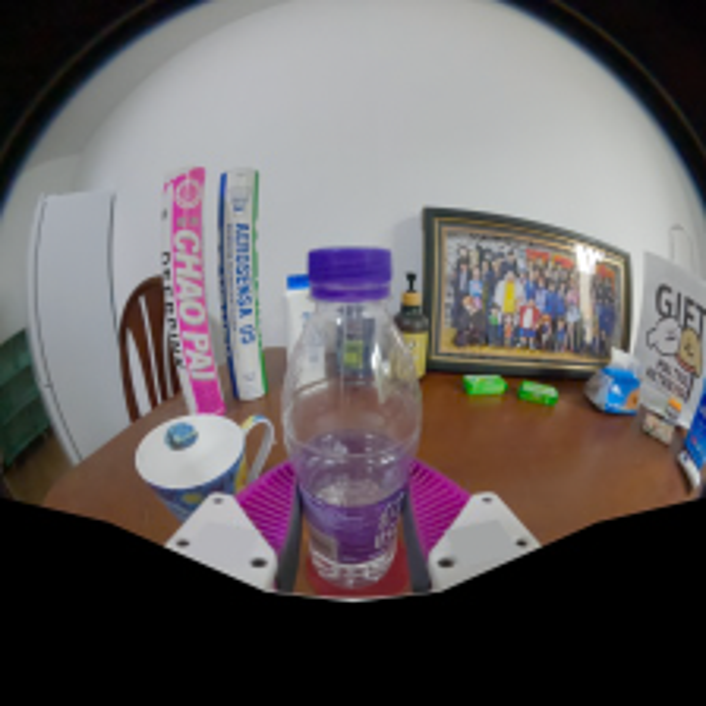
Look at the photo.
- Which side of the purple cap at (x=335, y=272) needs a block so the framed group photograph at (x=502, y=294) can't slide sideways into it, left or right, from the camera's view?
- right
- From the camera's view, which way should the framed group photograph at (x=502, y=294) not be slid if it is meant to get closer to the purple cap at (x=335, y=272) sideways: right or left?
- right
